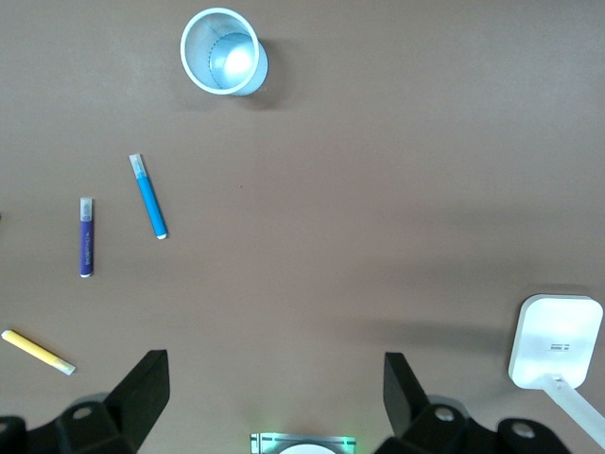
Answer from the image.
Roughly how far is the spot at [345, 85] from the spot at [407, 120] in the actual scene? Answer in cm. Answer in JSON.
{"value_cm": 10}
Roughly how far is the spot at [58, 300] from the blue cup at [224, 52] in the actual scene? Answer in cm. Answer in JSON.
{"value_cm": 49}
Roughly how far is the spot at [183, 392] from the spot at [10, 285] in the actual scene? Answer in cm. Answer in JSON.
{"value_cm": 35}
Roughly how far is the spot at [419, 350] from the spot at [449, 34] in the actual scene? Answer in cm. Answer in JSON.
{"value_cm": 48}
What is the depth value of the spot at [10, 285]? Answer in cm. Answer in JSON.
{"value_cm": 61}
